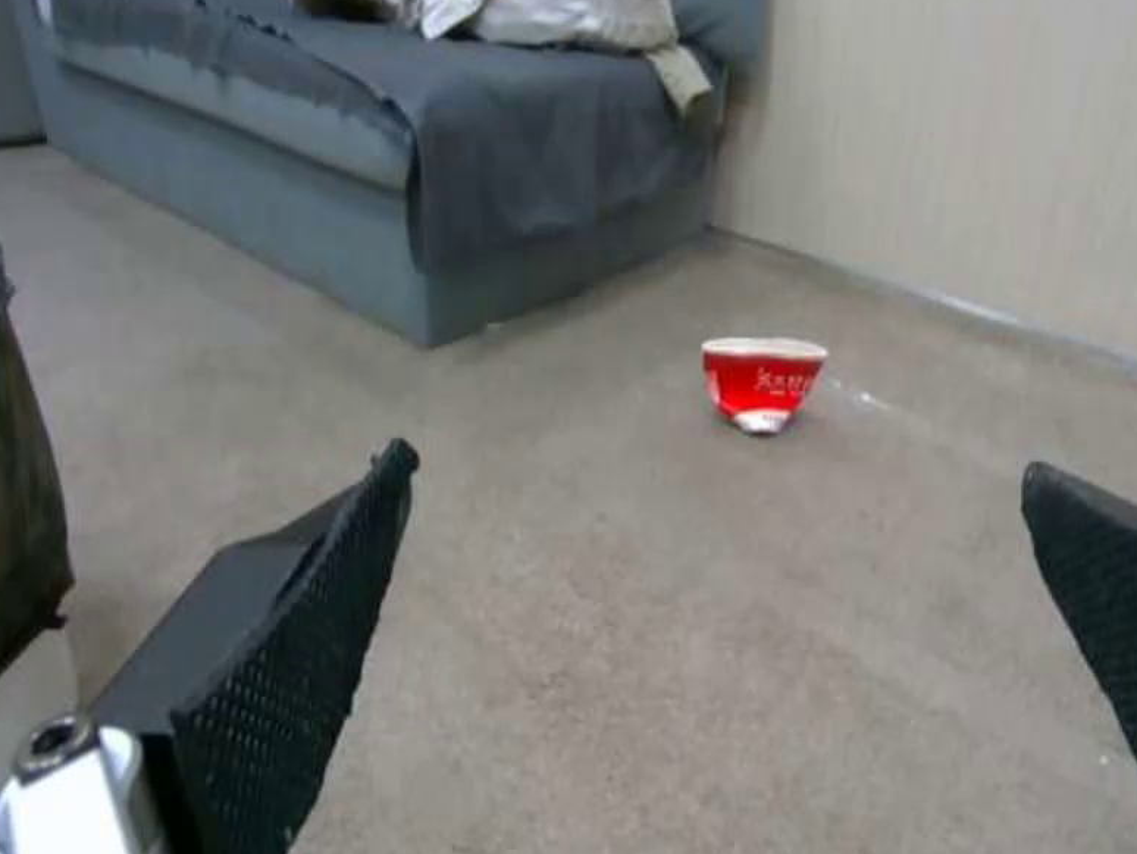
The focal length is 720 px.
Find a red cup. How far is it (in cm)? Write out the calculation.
Pixel: (764, 381)
Edge pixels: (707, 386), (814, 386)
Apparent span = 814 - 707 = 107 px
Actual span ~ 13.7 cm
Distance from the camera = focal length * actual span / apparent span = 720 * 13.7 / 107 = 92.2 cm
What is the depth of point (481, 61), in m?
1.006
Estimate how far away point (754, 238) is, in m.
1.515
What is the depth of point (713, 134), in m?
1.384
